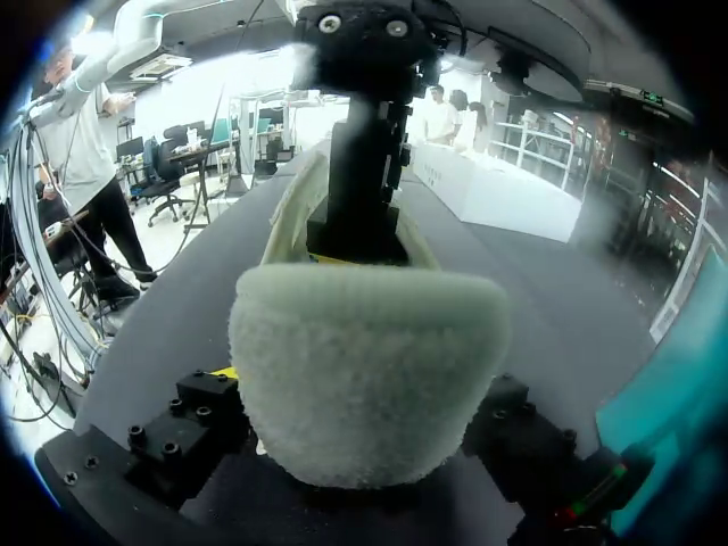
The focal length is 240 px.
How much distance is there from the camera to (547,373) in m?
0.13

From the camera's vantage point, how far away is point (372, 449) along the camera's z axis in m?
0.05

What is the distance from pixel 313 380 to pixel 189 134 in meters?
2.23

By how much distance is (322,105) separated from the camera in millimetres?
2859

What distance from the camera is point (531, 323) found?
0.18 m

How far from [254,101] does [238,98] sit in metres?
0.16

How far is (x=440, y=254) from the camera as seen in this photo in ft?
0.86

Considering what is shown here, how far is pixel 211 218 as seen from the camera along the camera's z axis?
5.861 ft

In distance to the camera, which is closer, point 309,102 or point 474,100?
point 309,102

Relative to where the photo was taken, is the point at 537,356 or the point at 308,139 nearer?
the point at 537,356

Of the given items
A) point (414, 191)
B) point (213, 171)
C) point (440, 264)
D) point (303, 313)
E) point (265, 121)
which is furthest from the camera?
point (213, 171)

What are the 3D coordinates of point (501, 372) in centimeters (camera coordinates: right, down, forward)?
(10.2, 6.9, 13.7)

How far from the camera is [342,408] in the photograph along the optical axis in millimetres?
44

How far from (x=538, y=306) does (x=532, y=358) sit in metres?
0.08

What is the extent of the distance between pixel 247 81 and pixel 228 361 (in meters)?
2.07

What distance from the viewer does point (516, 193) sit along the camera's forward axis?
1.041 feet

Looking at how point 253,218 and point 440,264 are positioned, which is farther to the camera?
point 253,218

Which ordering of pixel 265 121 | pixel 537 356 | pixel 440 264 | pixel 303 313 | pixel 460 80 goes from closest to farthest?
pixel 303 313 → pixel 537 356 → pixel 440 264 → pixel 265 121 → pixel 460 80

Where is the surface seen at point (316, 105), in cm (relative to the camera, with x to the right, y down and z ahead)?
(-56.0, -239.6, 275.6)

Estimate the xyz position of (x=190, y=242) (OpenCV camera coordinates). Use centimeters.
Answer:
(-21.2, -4.0, 25.3)

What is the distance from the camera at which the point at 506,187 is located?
0.31m

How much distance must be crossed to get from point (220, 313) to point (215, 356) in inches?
1.67

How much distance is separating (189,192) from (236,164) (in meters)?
1.36
